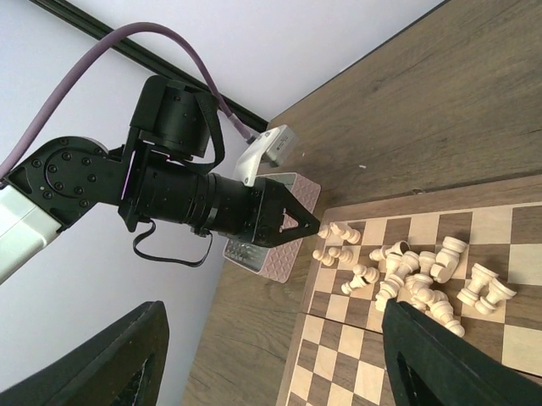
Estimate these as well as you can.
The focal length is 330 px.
How far away does point <432, 106> sit from the point where this was shot?
=> It's about 16.0 inches away.
What's the depth of point <531, 264> in this frame?
=> The depth is 9.1 inches.
How far away from the viewer does point <65, 379> sit?
=> 2.2 inches.
What depth does the camera see point <375, 49> at?
=> The depth is 23.6 inches.
Point <312, 156> vs point <473, 167>: how much deeper into the scene is the first?
=> Close to 11.1 inches.
How far back from the lens is point <208, 320>?
=> Looks like 27.4 inches.
